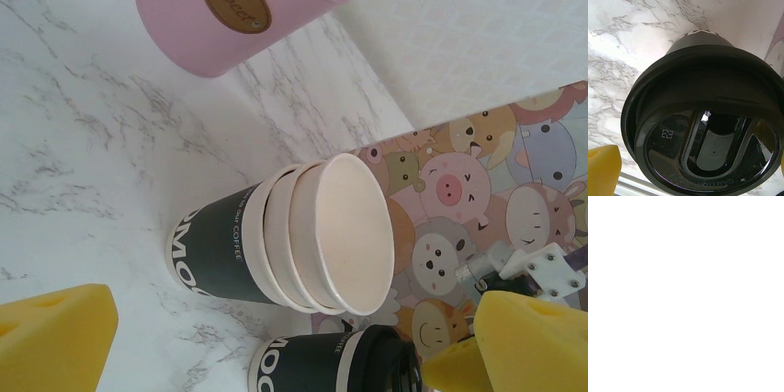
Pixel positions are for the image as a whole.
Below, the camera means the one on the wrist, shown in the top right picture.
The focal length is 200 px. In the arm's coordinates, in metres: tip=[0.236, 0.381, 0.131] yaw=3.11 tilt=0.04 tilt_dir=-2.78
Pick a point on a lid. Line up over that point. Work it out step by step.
Lid: at (708, 128)
Where the gripper would land: (701, 155)
Offset right in the picture ≈ 0.003 m
Offset up in the picture ≈ 0.020 m
Picture right, in the arm's axes = (cos(yaw), sin(yaw)) = (cos(3.11), sin(3.11)) = (-1.000, 0.032)
Picture up, in the arm's axes = (-sin(yaw), cos(yaw)) = (-0.032, -1.000)
Move = offset right × picture right + offset up × picture up = 0.003 × (-1.000, 0.032) + 0.020 × (-0.032, -1.000) = (-0.004, -0.020) m
Goal = tip + move = (0.236, 0.381) + (-0.004, -0.020) = (0.232, 0.361) m
Length of the move = √((-0.004)² + (-0.020)²) = 0.02040 m
Lined up before the move (within 0.02 m)? 0.02040 ≥ 0.02, so no
